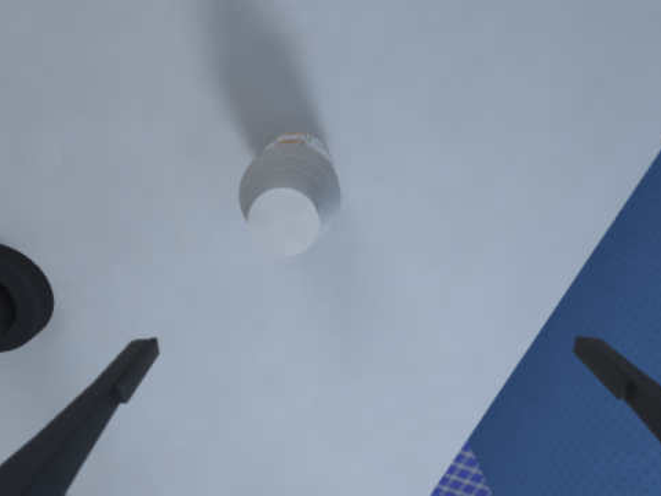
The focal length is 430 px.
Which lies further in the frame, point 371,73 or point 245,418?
point 245,418

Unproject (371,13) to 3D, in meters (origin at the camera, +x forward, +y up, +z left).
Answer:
(0.300, 0.164, -0.028)

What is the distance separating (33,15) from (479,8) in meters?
0.305

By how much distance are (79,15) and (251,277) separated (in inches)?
8.64

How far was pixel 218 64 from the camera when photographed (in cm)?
30.8

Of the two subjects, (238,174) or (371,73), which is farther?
(238,174)

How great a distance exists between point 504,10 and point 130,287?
356 millimetres

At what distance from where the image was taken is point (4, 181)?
330mm

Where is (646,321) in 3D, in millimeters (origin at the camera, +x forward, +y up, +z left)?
(571, -99, -425)

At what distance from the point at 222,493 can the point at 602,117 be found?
1.589 feet

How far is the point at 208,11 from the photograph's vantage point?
11.69 inches

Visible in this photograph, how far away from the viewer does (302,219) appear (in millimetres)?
182

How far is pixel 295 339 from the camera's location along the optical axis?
15.05 inches

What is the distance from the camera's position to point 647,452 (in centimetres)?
50.5

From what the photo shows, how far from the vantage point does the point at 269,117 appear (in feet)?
1.052

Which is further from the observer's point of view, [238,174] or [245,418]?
[245,418]

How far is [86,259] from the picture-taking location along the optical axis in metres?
0.352
